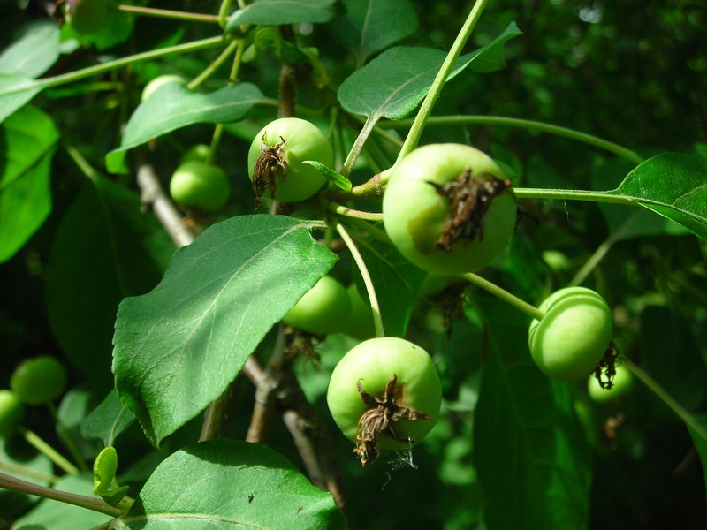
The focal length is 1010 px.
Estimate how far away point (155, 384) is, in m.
0.18
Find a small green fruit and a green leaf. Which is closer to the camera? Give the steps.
Small green fruit: at (321, 308), depth ≈ 23.9 cm
Green leaf: at (210, 316), depth ≈ 18.7 cm
Comparison: 18.7 < 23.9
Answer: green leaf
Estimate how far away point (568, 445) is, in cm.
27.6
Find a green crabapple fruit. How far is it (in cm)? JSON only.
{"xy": [448, 209], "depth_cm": 16.5}
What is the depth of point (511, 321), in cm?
28.4
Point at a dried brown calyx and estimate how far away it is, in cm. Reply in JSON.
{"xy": [382, 420], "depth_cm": 18.4}
